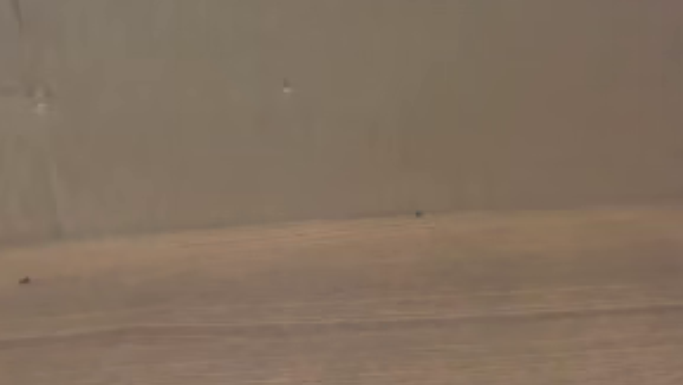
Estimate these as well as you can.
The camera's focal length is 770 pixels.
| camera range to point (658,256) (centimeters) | 55.8 |
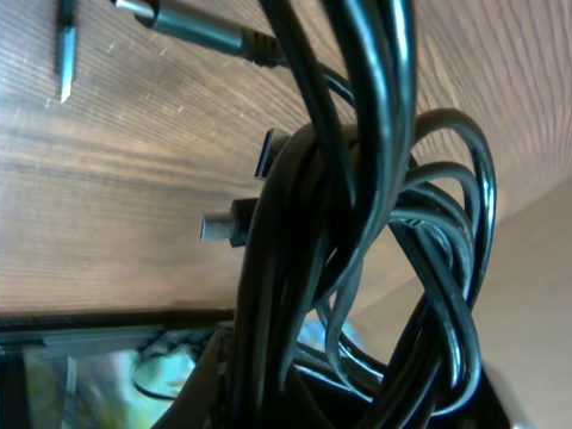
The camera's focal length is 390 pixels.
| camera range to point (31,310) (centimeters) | 31.1 |
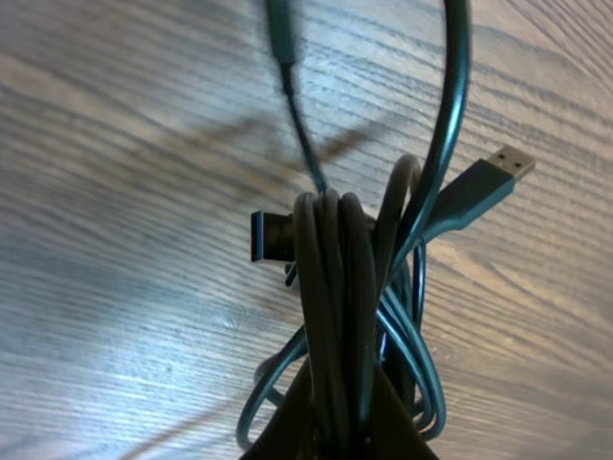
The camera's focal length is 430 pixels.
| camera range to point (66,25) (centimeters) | 16.6 |
